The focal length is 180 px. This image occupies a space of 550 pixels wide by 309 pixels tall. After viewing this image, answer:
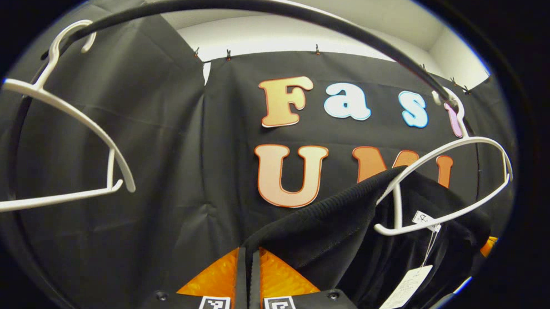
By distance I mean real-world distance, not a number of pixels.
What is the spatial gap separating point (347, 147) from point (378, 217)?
571mm

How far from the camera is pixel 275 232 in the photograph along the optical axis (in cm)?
13.4

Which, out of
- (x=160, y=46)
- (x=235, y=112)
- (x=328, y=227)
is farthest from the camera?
(x=235, y=112)

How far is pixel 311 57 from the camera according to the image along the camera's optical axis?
948 mm

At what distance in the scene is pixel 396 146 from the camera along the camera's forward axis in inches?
25.63

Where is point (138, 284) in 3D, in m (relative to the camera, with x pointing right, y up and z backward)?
(-0.461, -0.525, -0.311)

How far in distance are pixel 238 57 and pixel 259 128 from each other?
0.702 meters

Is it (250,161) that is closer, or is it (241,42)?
(250,161)

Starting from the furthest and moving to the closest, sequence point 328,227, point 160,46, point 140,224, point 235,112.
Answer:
point 235,112, point 160,46, point 140,224, point 328,227

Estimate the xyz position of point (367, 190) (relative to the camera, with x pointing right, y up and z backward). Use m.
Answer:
(0.090, -0.037, -0.151)

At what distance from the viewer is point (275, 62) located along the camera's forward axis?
3.206 feet

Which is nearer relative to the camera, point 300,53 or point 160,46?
point 160,46

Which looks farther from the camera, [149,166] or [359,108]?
[359,108]

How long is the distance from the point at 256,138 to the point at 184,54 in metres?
0.711

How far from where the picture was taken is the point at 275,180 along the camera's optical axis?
743 millimetres

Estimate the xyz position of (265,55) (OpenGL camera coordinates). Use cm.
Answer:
(-3.3, 75.4, -102.2)

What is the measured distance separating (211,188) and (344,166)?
24.64 inches

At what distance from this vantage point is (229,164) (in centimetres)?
85.6

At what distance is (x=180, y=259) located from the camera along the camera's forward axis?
0.561m

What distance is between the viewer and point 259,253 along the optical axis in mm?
117

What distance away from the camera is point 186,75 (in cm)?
78.9

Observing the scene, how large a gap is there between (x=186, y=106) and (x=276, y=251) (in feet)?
2.829

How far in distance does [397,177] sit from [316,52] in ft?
3.676
